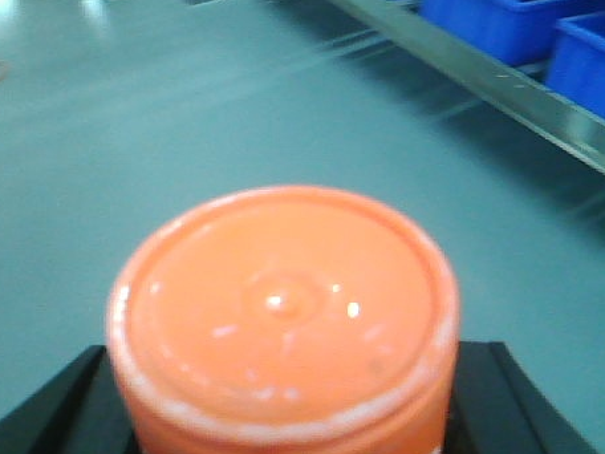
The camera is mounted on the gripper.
Query: How much further from the lens than the spot at column 88, row 352 is the spot at column 495, row 5?
Result: around 1.44 m
Query: I'm wondering how far the spot at column 256, row 441 is from the orange canister located at column 281, row 309.
Result: around 0.02 m
Query: Say the depth of the orange canister located at column 281, row 309.
Result: around 0.10 m
Query: I'm trying to figure out how much farther back the spot at column 369, row 110 is than the spot at column 256, row 441. Any idea?
Result: around 1.98 m
Query: quick q: the spot at column 495, row 37 farther from cam than the spot at column 190, row 16? Reply YES or NO.
Result: NO
Query: From the camera, how far is the spot at column 198, row 48?
Result: around 2.36 m
